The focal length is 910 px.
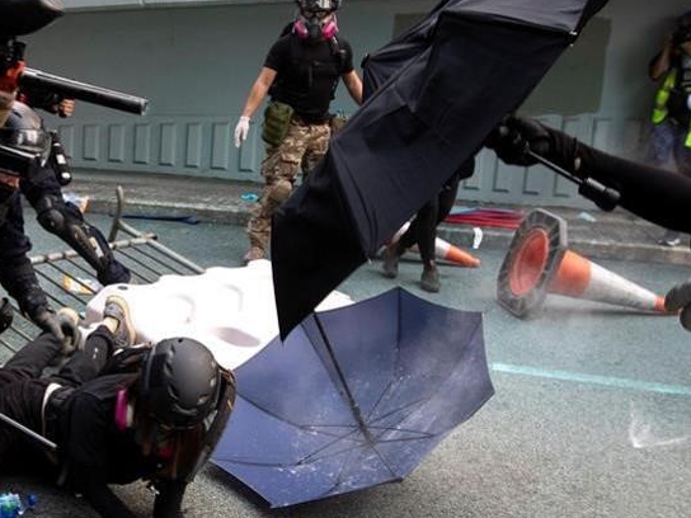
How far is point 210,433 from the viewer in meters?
3.13

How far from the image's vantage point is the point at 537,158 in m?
2.11

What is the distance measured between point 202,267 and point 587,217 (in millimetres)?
4069

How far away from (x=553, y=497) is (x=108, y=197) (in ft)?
22.4

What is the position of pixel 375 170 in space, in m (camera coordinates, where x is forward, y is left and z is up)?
(1.67, -0.06, 0.16)

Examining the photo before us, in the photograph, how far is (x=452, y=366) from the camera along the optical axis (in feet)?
11.7

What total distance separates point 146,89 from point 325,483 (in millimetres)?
8954

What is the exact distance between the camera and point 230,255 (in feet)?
23.9

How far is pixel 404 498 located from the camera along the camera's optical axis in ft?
11.5

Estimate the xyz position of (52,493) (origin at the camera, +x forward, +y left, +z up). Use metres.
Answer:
(3.41, 1.08, -0.87)

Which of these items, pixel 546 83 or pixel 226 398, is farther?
pixel 546 83

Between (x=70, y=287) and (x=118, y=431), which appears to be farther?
(x=70, y=287)

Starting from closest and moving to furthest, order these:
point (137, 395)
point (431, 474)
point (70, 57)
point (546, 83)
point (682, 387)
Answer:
1. point (137, 395)
2. point (431, 474)
3. point (682, 387)
4. point (546, 83)
5. point (70, 57)

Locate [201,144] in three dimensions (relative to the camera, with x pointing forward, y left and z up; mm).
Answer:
(11069, 1736, 1388)

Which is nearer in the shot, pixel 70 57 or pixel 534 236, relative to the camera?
pixel 534 236

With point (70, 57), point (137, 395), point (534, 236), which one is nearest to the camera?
point (137, 395)

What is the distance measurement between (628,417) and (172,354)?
96.0 inches

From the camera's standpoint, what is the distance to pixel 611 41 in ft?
31.0

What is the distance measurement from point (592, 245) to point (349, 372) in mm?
4657

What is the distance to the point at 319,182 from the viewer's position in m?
1.67

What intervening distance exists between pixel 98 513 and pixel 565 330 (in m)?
3.42

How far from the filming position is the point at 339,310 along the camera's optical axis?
143 inches

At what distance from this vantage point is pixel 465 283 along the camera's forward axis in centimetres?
675
